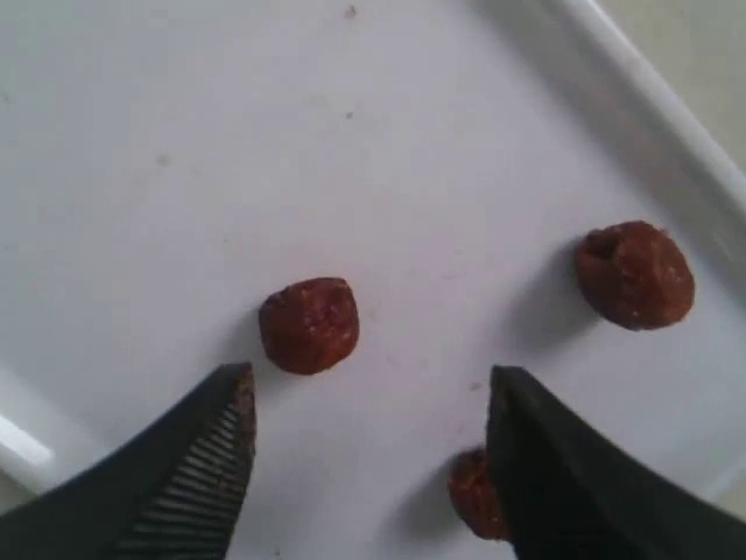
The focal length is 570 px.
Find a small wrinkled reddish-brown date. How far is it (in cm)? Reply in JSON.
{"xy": [309, 323], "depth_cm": 14.1}
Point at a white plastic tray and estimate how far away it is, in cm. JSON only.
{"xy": [205, 156], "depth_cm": 14.9}
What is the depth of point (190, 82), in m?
0.145
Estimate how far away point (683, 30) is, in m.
0.151
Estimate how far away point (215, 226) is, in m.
0.154
